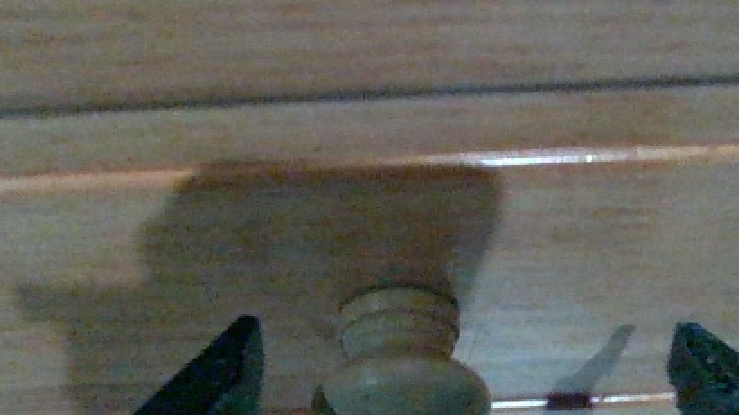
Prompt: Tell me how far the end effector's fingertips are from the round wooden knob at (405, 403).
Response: 1.2cm.

